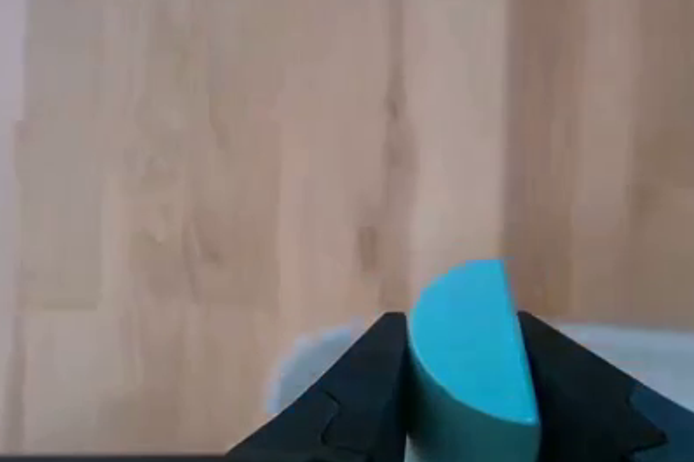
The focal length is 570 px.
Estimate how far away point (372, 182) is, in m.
0.231
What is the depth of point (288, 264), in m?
0.242
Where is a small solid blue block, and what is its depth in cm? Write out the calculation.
Pixel: (475, 422)
Edges: (415, 398), (533, 396)
Span in the image = √((533 - 415)² + (398 - 396)²) = 118 px
True span ≈ 1.7 cm
Distance from the camera = focal length × true span / span in the image = 570 × 1.7 / 118 = 8.2 cm
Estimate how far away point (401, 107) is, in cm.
22.7
